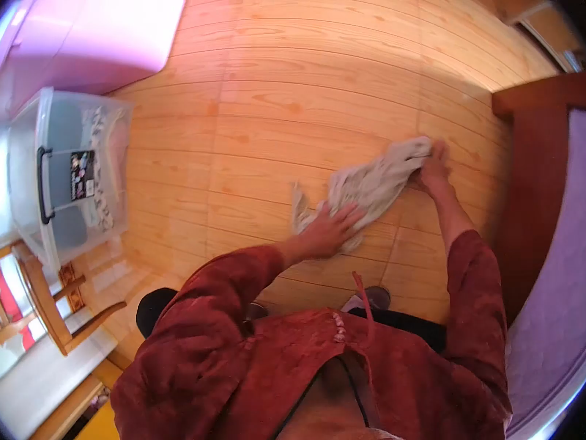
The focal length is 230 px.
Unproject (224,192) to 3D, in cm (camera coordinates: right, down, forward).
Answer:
(-18.1, -7.4, 57.5)

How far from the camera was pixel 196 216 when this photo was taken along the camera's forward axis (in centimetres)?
61.9

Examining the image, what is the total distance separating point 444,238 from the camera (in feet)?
1.106

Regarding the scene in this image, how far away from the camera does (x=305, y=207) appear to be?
0.542 m

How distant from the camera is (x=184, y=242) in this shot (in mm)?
654

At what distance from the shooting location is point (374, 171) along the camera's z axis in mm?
470

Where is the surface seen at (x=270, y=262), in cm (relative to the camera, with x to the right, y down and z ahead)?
(-4.0, 7.5, 38.9)

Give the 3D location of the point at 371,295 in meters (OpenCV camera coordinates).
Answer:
(0.210, 0.200, 0.547)

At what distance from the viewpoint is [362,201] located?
1.590ft

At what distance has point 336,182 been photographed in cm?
49.3

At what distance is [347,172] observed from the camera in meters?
0.485

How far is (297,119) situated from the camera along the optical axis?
1.624ft
